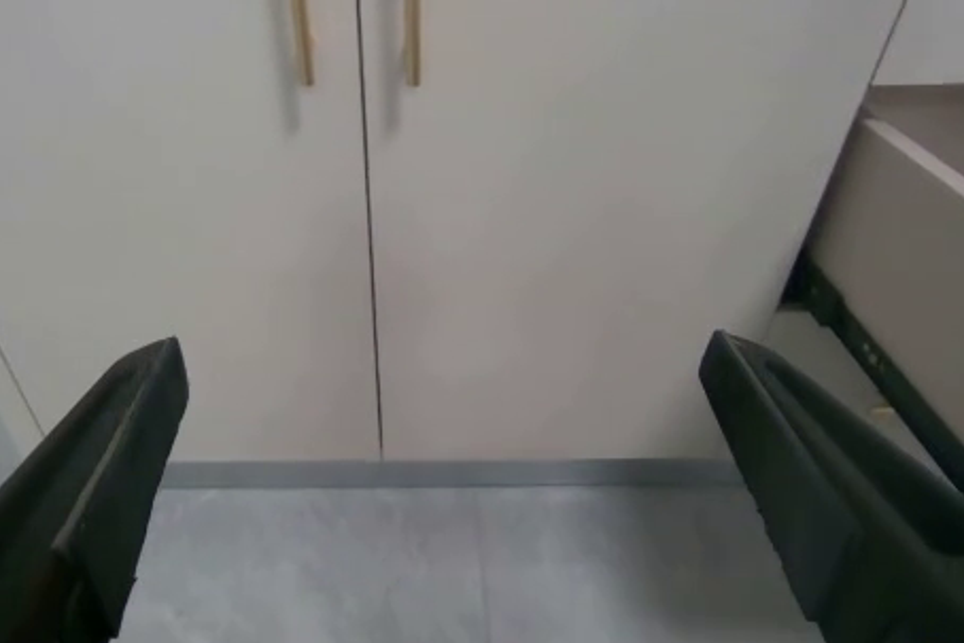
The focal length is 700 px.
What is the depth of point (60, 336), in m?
0.734
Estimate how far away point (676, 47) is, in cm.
54.6
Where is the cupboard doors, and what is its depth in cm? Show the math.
Location: (572, 213)
Edges: (372, 229), (805, 229)
Size in the image = 805 − 372 = 433 px
Actual size ≈ 41.4 cm
Depth = focal length × actual size / size in the image = 700 × 41.4 / 433 = 66.9 cm
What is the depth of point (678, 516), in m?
0.947
